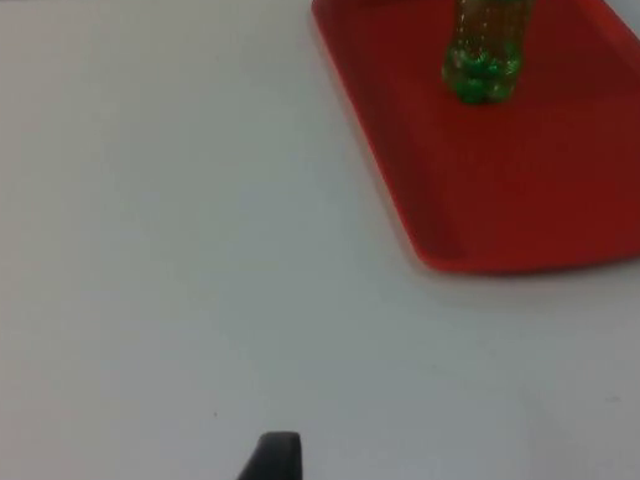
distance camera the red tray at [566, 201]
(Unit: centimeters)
55 centimetres
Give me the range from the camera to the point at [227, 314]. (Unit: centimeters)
48 centimetres
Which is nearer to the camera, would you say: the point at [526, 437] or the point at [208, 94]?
The point at [526, 437]
